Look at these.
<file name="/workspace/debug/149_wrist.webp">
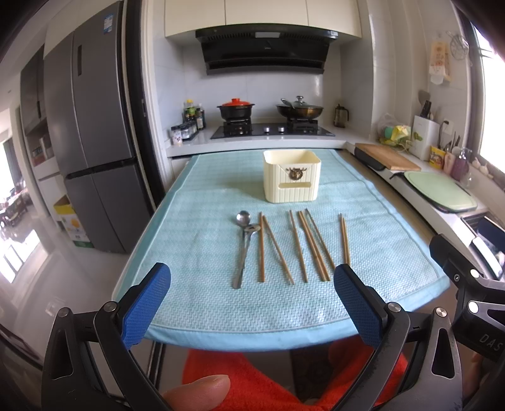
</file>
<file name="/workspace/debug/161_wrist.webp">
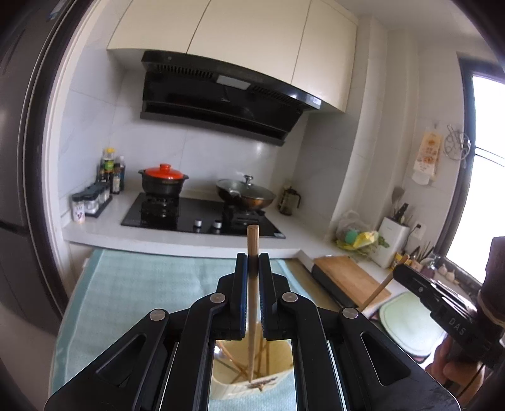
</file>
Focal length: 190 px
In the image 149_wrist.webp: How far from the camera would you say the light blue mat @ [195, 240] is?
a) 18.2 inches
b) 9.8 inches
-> a
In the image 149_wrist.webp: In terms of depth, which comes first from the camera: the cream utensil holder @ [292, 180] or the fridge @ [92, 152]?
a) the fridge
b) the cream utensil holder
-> b
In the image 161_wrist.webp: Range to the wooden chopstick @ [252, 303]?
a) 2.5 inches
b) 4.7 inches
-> b
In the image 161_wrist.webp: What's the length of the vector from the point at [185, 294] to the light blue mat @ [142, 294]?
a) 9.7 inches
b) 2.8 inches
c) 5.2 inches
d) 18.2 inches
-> c
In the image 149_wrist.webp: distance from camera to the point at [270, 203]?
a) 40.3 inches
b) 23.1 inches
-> b
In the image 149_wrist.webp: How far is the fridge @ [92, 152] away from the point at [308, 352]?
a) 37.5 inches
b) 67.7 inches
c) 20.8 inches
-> b
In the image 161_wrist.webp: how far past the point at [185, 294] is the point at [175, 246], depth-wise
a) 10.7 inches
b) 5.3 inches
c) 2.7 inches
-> b
